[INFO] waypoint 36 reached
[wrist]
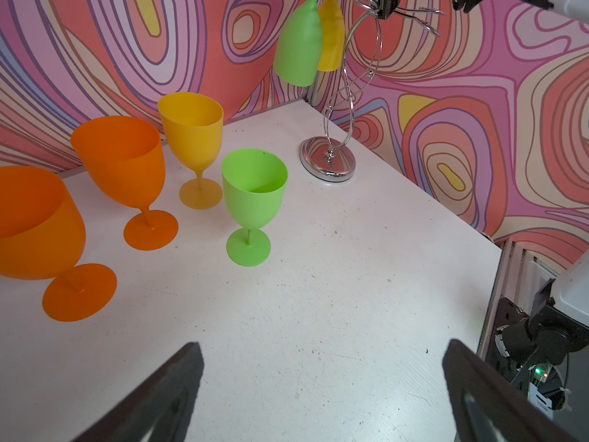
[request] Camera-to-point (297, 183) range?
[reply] 57.0 cm
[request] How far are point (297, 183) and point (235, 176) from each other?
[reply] 23.5 cm
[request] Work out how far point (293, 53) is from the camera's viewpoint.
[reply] 42.1 cm
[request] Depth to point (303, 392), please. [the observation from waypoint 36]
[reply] 33.7 cm
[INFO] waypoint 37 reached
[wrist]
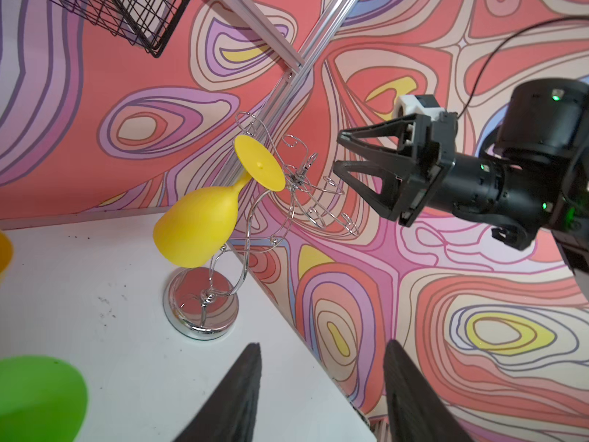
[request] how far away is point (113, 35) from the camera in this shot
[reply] 36.9 cm
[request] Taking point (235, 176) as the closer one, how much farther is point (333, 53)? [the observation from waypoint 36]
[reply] 13.8 cm
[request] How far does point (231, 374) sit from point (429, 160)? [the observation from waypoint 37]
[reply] 21.4 cm
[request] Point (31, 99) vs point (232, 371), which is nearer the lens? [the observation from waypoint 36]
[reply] point (232, 371)
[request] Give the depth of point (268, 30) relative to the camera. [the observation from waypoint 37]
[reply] 46.4 cm
